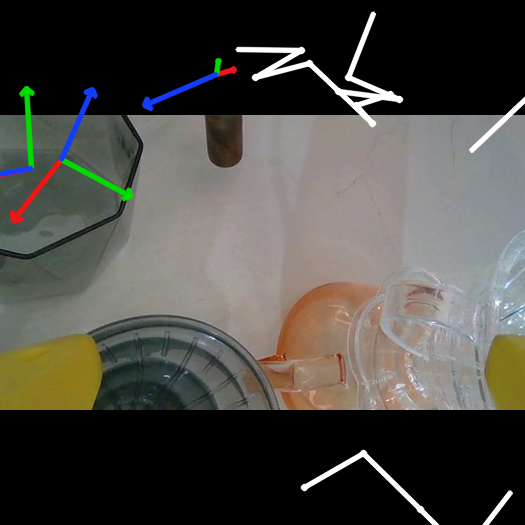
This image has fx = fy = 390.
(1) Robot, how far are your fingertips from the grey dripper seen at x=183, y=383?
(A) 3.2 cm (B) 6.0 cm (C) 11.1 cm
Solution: C
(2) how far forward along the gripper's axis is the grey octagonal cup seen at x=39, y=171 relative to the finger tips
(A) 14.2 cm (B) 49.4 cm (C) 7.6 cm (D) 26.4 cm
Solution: A
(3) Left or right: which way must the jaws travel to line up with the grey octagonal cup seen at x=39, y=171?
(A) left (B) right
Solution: A
